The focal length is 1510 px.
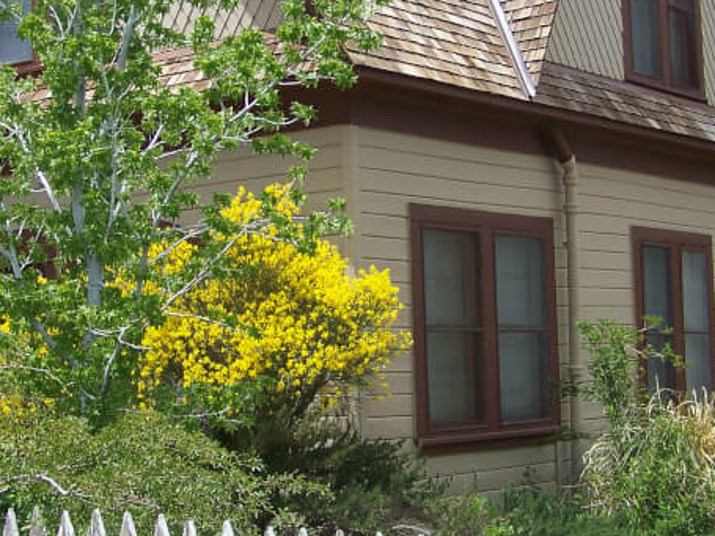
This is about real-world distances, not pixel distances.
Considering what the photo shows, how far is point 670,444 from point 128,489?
301 inches

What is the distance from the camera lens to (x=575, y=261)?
1363cm

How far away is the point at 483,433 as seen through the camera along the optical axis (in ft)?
40.8

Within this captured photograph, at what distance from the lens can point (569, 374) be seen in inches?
533

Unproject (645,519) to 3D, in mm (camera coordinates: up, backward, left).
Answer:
(-1984, -12118, -2271)

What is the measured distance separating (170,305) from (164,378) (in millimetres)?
515

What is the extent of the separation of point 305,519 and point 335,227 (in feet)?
5.96

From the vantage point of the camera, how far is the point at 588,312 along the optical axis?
45.1 feet

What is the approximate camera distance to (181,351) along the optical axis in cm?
990

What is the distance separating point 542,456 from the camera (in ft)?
43.7

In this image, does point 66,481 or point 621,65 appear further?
point 621,65

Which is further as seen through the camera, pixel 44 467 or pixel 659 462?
pixel 659 462

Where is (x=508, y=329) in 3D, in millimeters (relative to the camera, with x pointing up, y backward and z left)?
(-519, -12945, -1281)

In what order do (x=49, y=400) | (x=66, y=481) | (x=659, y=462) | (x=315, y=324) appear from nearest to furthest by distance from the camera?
1. (x=66, y=481)
2. (x=49, y=400)
3. (x=315, y=324)
4. (x=659, y=462)

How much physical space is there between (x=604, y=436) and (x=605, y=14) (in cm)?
403

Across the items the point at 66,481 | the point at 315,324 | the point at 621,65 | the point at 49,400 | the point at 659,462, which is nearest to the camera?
the point at 66,481

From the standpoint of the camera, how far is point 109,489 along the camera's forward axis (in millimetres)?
5709

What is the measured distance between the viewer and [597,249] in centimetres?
1401

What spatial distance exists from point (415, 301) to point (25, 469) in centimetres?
628

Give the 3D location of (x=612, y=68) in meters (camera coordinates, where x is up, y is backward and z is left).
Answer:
(1.91, -14.52, -2.44)

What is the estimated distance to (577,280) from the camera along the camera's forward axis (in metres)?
13.6

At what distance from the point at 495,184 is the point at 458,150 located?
0.61 m

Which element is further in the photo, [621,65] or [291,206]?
[621,65]
